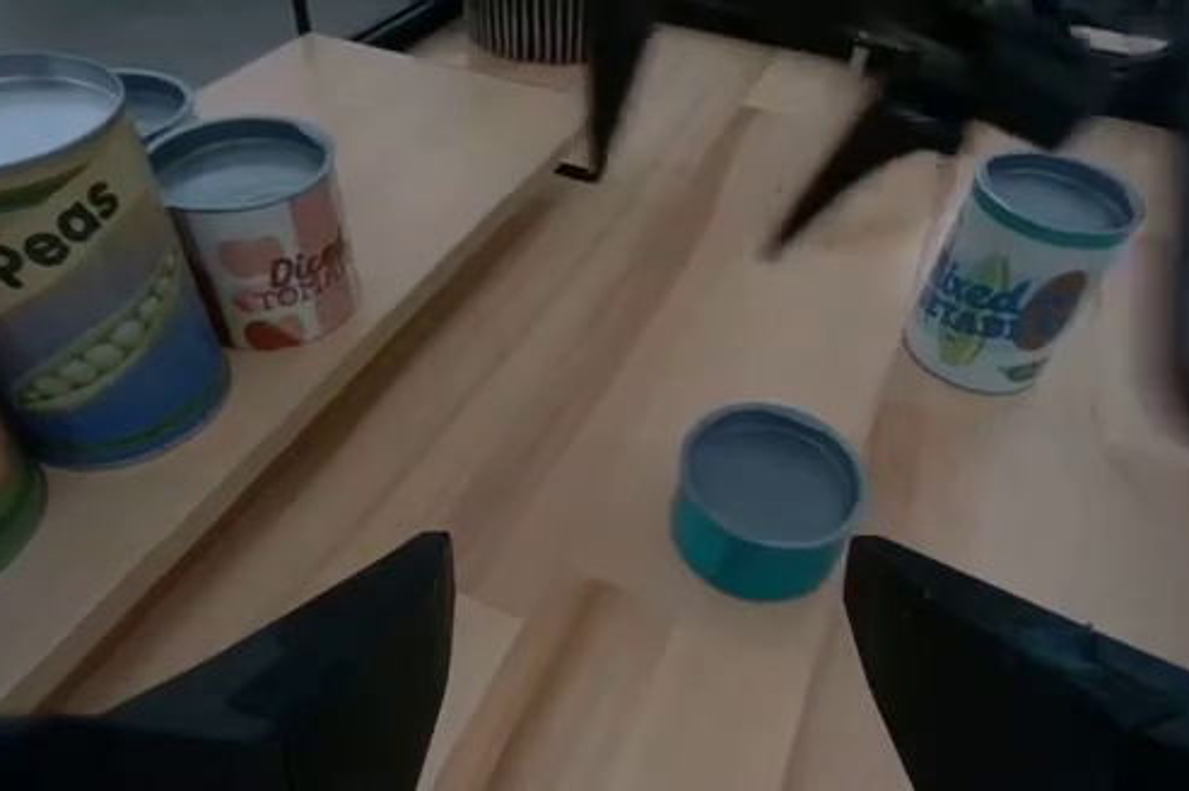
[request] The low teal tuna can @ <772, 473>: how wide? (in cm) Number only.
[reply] 6.3
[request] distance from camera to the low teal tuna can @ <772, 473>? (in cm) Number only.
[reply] 28.7
